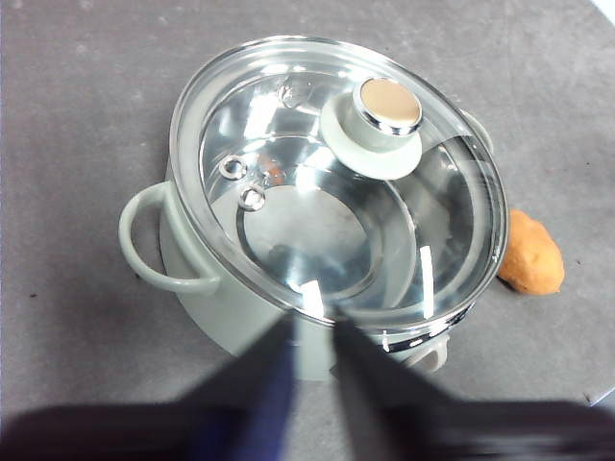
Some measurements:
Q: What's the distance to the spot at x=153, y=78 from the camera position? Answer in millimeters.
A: approximately 462 millimeters
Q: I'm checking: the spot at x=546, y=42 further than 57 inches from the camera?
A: no
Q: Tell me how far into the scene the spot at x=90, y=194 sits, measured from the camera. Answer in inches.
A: approximately 15.0 inches
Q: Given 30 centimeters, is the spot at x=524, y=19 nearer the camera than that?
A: no
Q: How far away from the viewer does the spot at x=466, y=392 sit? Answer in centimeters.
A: approximately 39.9 centimeters
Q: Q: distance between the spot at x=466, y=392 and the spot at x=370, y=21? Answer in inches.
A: approximately 20.1 inches
